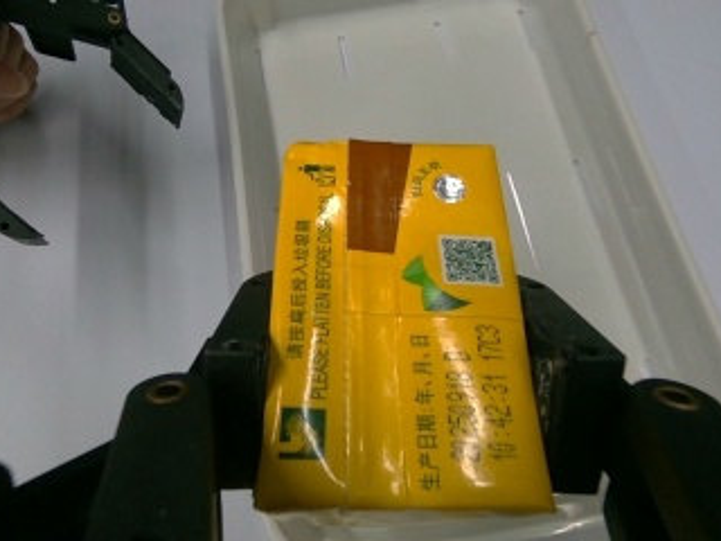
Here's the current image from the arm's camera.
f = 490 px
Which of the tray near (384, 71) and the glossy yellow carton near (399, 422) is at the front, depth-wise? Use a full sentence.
For the tray near (384, 71) versus the glossy yellow carton near (399, 422), closer to the camera is the glossy yellow carton.
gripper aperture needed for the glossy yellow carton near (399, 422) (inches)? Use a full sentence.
Side to side, the width of the glossy yellow carton near (399, 422) is about 1.6 inches.
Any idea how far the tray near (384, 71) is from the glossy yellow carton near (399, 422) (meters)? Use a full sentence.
The tray near (384, 71) and the glossy yellow carton near (399, 422) sit about 0.280 meters from each other.
